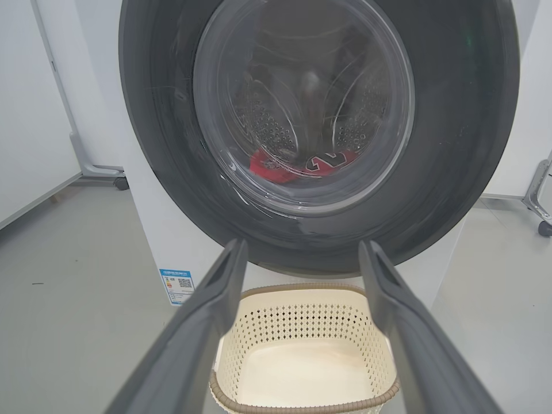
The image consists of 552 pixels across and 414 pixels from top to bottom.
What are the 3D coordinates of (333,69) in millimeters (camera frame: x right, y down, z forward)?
(87, -206, 422)

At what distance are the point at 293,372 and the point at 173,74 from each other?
54.9 cm

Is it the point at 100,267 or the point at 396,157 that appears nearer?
the point at 396,157

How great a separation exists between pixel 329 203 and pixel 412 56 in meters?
0.240

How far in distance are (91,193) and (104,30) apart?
103.4 cm

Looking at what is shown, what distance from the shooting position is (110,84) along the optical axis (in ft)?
1.431

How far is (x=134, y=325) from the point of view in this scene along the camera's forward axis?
0.656 m

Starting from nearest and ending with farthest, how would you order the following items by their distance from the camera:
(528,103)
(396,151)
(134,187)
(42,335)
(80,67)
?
1. (396,151)
2. (134,187)
3. (42,335)
4. (528,103)
5. (80,67)

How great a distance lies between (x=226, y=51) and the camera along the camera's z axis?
42.3 cm

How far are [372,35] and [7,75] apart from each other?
110.5cm

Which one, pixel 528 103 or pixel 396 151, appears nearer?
pixel 396 151

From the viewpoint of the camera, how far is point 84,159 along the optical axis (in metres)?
1.248

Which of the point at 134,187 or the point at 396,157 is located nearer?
the point at 396,157

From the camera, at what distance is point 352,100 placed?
44.0 centimetres

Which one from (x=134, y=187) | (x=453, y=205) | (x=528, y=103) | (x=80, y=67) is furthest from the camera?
(x=80, y=67)

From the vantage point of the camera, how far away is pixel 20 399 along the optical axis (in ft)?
1.687

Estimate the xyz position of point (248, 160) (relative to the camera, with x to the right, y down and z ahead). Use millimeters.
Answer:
(-47, -81, 505)

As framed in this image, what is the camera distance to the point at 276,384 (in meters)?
0.508

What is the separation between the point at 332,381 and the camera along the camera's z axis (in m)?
0.504

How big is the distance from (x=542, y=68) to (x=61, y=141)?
5.515ft

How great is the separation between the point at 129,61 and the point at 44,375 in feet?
1.982

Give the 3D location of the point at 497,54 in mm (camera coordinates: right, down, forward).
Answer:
(210, -146, 244)

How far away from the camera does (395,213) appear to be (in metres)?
0.412
